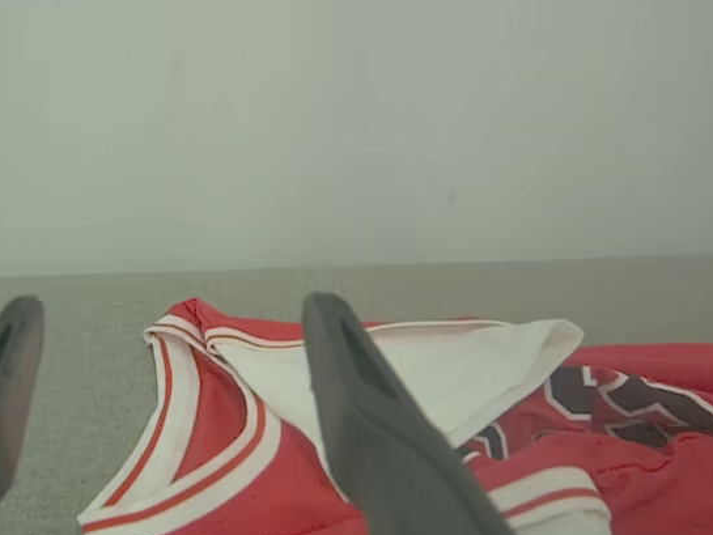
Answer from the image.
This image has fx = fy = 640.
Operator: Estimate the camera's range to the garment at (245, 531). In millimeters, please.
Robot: 235 mm
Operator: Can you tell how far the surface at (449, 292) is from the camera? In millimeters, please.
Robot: 475 mm
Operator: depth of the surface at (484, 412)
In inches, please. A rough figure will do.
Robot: 12 in
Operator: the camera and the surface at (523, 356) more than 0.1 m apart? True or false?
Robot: true
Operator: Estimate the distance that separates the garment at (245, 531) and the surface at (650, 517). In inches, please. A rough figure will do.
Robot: 6 in
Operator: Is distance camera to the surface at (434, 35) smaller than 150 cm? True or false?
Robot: true
